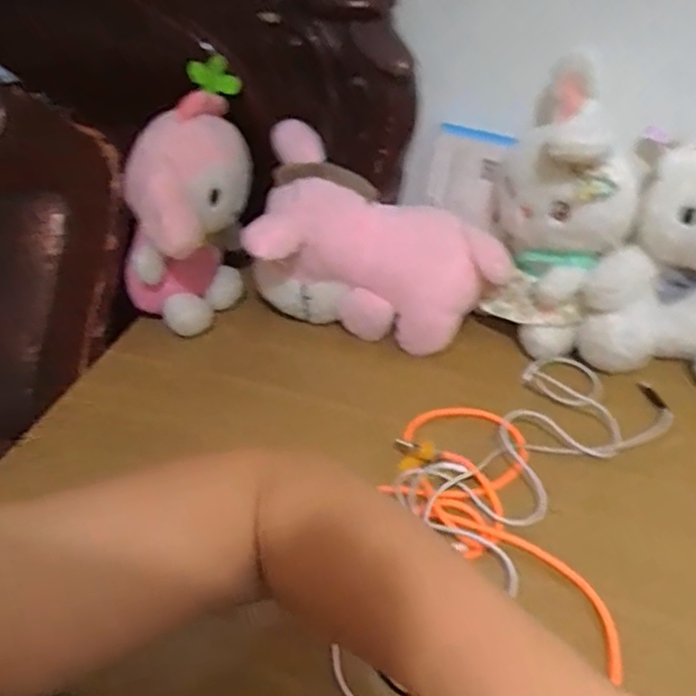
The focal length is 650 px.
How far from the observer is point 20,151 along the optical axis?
692mm

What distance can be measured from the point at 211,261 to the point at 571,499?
403 mm

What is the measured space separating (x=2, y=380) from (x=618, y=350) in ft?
1.97

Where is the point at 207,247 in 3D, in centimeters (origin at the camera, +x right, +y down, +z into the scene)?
(-13.7, -9.8, 63.2)

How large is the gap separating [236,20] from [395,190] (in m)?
0.22

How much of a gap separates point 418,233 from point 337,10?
0.20m

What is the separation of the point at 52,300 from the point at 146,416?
0.548ft

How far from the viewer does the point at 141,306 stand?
2.168 feet

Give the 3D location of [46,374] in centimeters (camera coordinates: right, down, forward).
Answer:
(-30.4, 2.7, 65.1)

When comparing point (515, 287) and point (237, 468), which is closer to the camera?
point (237, 468)

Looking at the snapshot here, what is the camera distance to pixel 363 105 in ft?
1.92

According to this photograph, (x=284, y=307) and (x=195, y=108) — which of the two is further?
(x=284, y=307)

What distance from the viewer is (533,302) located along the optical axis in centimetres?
60.8

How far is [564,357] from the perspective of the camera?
0.62 meters

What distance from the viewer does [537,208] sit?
55.6cm

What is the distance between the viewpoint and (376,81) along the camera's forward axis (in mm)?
572

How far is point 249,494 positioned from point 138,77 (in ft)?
1.79

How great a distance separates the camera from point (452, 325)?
0.62 meters

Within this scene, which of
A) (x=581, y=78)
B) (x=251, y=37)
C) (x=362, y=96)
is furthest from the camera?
(x=251, y=37)

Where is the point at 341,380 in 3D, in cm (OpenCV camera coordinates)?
(-0.6, 3.1, 60.6)

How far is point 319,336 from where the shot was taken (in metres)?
0.66

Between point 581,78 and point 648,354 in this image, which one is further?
point 648,354

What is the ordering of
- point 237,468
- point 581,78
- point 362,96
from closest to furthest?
point 237,468 < point 581,78 < point 362,96
